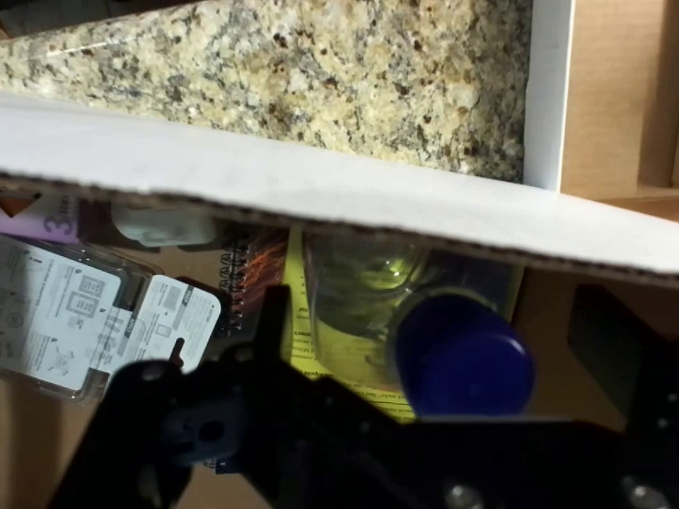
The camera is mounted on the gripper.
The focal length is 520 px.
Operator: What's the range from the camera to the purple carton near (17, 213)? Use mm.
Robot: 246 mm
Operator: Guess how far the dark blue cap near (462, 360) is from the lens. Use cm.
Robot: 11.2 cm
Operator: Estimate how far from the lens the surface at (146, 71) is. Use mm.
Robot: 299 mm
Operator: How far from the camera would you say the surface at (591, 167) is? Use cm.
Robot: 33.9 cm
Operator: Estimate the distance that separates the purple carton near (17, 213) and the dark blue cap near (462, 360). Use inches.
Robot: 9.0 in
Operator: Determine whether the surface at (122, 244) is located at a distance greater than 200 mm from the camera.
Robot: yes
